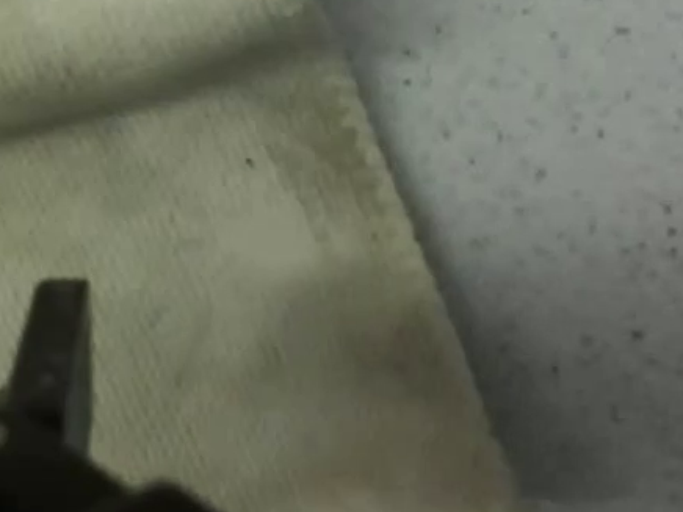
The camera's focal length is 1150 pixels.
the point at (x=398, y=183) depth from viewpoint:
229 millimetres
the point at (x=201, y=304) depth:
227 millimetres
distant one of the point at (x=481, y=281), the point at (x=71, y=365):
The point at (x=481, y=281)
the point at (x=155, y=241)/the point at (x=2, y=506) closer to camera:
The point at (x=2, y=506)
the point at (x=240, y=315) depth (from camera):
228 millimetres
